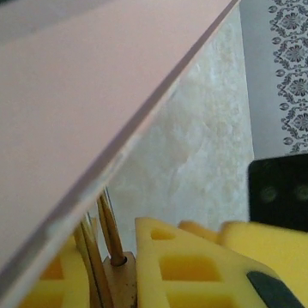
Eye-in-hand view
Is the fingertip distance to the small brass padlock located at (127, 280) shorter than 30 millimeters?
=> Yes
